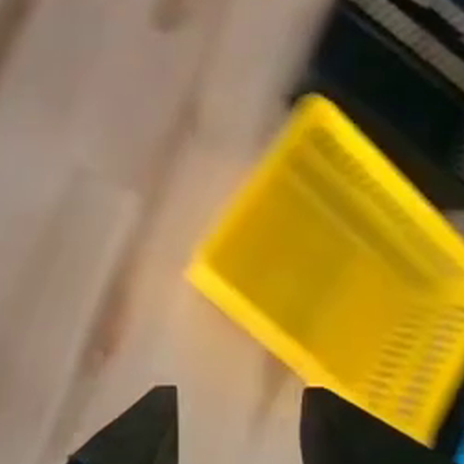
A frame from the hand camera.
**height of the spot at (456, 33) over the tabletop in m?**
0.033 m

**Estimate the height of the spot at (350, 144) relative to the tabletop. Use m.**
0.061 m

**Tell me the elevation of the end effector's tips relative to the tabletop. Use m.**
0.208 m

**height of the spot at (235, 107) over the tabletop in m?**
0.000 m

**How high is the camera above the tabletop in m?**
0.306 m

